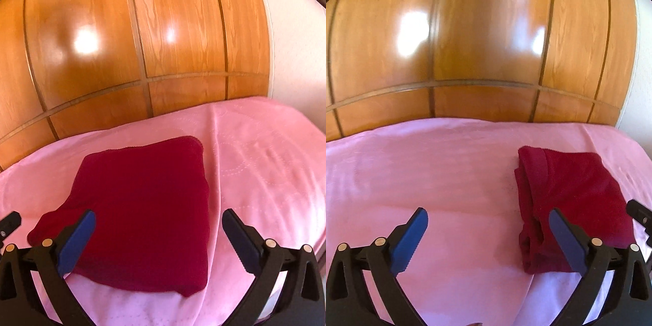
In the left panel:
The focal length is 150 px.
Compared with pixel (219, 219), is the pink bedspread seen at (271, 163) closer to the camera?
A: Yes
B: No
B
Is the camera more than 600 mm away from pixel (139, 84)?
A: No
B: Yes
A
depth of pixel (288, 142) relative to pixel (222, 281), how much more
A: 115 mm
B: 191 mm
B
From where this photo was taken, how far away is pixel (254, 177)?
A: 567 mm
B: 1150 mm
C: 280 mm
D: 2332 mm
C
Give the depth of pixel (202, 54) relative to the camera.
A: 496 mm
B: 1495 mm
C: 861 mm
A
Could you work out the distance between the pink bedspread seen at (271, 163) and pixel (184, 61)?
A: 468 mm
B: 747 mm
A
Not the pixel distance, the real one: how far is pixel (254, 177) from pixel (222, 281)?
A: 213 mm
B: 139 mm
A
How far away does pixel (184, 61) sit from the point where this was shot?
A: 267 mm
B: 144 mm
C: 498 mm
D: 927 mm
C
